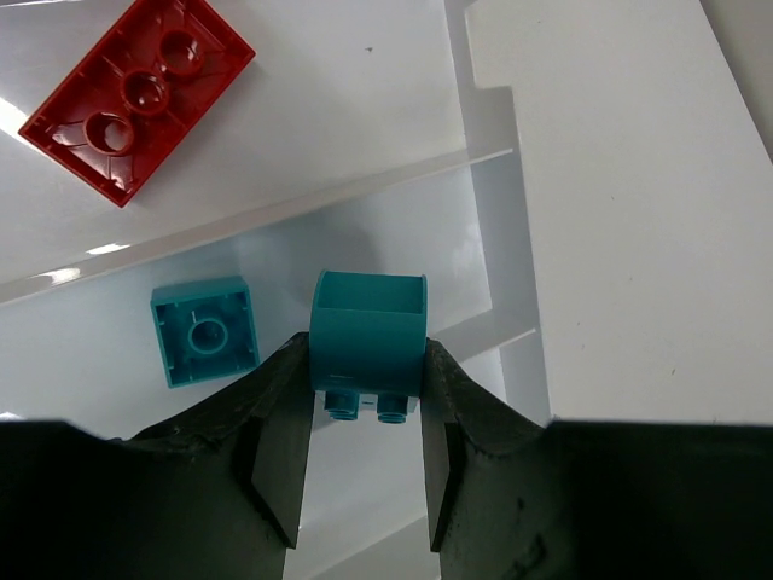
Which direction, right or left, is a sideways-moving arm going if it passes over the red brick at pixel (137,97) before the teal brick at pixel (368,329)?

Right

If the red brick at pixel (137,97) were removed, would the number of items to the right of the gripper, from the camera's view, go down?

No

